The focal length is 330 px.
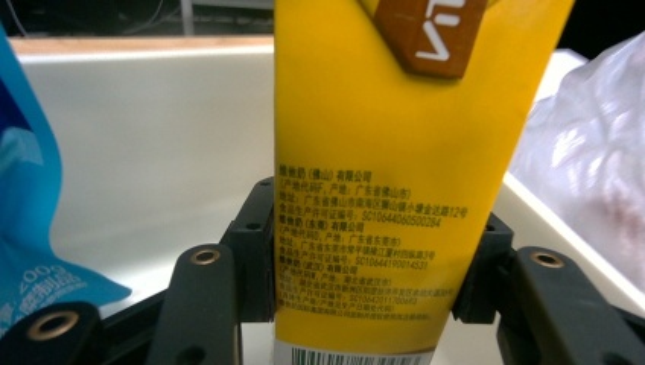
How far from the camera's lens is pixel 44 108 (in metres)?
0.105

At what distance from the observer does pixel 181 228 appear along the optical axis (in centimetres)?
15.6

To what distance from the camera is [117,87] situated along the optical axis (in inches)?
4.40

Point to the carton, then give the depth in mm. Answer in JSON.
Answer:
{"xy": [381, 152], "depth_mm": 56}

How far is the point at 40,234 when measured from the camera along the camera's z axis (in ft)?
0.272

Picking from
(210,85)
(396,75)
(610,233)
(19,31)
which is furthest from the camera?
(19,31)

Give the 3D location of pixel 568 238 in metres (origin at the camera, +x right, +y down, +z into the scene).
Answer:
(0.066, 0.015, 0.088)

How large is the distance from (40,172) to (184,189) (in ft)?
0.252

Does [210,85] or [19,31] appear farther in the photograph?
[19,31]

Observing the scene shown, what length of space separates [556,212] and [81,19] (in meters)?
1.643

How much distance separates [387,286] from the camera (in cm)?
6.9

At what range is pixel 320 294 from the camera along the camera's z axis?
7.1cm

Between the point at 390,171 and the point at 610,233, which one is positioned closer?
the point at 390,171

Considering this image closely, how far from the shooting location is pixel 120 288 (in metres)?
0.119

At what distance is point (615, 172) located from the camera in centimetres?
10.9

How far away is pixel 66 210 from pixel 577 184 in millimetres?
194

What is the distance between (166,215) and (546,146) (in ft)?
0.558

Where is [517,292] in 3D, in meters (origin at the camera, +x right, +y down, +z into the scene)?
(0.037, 0.021, 0.062)
